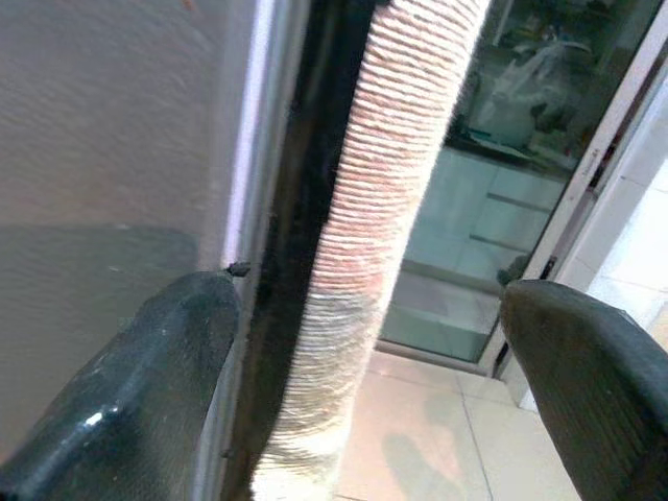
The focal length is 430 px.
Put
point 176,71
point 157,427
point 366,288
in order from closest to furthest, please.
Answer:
point 157,427 → point 176,71 → point 366,288

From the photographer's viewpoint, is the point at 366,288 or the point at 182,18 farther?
the point at 366,288

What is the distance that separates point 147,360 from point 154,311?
0.042 ft

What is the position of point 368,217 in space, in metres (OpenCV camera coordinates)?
(0.007, -0.007, 0.093)

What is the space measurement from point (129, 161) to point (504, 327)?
0.307 ft

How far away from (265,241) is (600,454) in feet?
0.243

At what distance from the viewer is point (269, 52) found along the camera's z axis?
0.269 ft

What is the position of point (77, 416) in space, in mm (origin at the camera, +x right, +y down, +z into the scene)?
(-34, 22, 55)

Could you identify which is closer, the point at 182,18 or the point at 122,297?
the point at 182,18

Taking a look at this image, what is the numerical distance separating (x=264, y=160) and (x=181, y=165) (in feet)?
0.061

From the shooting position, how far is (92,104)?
0.085m

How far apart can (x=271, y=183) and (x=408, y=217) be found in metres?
0.034

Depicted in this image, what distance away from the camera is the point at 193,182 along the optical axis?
0.313ft

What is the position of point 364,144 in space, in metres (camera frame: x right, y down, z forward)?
(0.006, -0.021, 0.084)

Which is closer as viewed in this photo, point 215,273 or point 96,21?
point 96,21

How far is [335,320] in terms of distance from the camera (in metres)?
0.103

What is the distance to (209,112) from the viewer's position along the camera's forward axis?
0.088 metres

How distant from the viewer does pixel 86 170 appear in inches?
3.62

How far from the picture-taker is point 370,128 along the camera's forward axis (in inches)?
3.25

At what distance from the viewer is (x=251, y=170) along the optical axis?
9.4 cm

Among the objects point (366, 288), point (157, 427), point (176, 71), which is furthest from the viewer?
point (366, 288)

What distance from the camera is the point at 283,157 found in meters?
0.088

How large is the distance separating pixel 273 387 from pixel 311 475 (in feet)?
0.128
